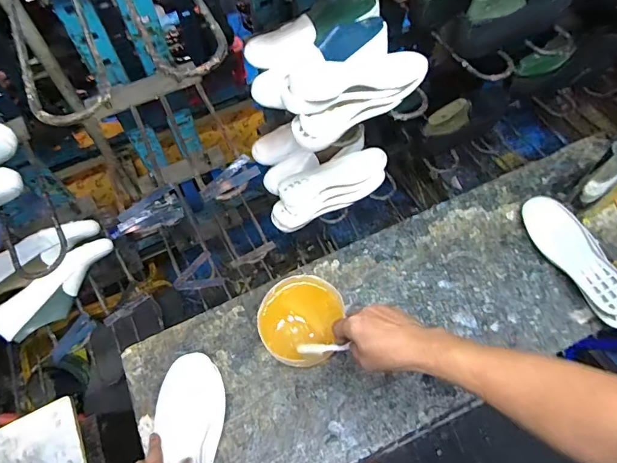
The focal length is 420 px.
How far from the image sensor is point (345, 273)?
33.17 inches

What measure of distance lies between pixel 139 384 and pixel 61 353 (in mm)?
158

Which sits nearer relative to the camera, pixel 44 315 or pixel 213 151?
pixel 44 315

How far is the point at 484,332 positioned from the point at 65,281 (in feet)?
2.515

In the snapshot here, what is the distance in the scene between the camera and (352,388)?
0.744 meters

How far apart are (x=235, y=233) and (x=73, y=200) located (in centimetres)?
44.9

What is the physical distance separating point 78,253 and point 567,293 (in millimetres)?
908

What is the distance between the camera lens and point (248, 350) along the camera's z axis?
779 mm

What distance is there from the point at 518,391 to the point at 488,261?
419 mm

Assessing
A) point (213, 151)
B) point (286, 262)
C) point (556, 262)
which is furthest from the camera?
point (286, 262)

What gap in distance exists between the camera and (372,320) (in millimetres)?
576

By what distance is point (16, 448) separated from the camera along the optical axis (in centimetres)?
86.2

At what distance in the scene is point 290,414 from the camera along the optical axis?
72.7 centimetres

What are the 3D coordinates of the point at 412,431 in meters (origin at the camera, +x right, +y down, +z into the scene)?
(0.165, 0.322, 0.710)

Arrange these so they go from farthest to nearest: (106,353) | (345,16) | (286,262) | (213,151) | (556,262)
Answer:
(286,262) > (106,353) > (213,151) > (556,262) > (345,16)

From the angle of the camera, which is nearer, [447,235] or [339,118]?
[339,118]

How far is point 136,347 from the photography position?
2.561 ft

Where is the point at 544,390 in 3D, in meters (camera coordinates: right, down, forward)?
(0.238, 0.161, 0.457)

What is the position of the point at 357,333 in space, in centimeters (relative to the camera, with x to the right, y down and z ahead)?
(6.3, 13.4, 56.9)

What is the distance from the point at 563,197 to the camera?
0.909 meters

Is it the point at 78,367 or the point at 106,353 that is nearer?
the point at 106,353

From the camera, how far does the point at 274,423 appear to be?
722mm

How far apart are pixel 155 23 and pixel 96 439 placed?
2.761ft
